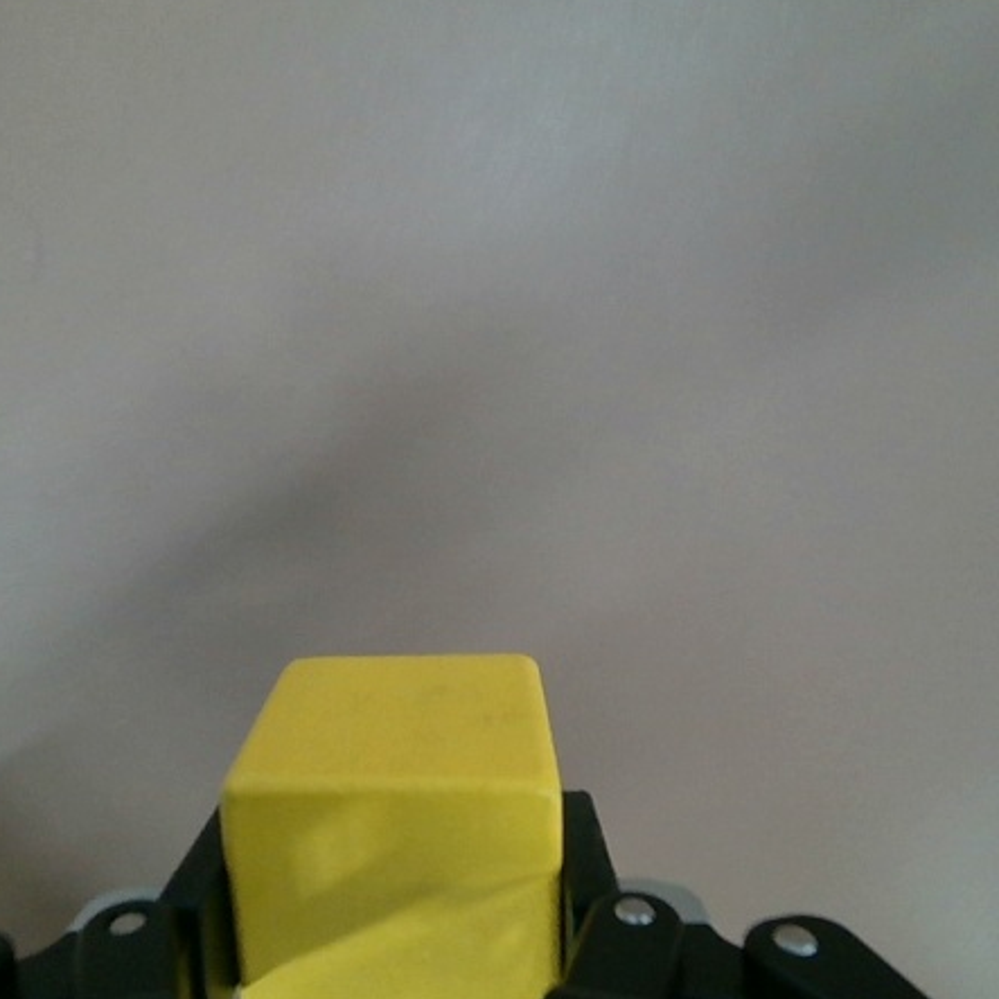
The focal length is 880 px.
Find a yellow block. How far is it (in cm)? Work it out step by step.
Location: (395, 794)
Opposite edges: (226, 854), (560, 854)
Apparent size = 560 − 226 = 334 px
Real size ≈ 5.1 cm
Depth = focal length × real size ÷ apparent size = 880 × 5.1 ÷ 334 = 13.4 cm
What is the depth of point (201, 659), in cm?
43.7
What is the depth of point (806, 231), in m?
0.379
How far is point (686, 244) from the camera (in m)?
0.380
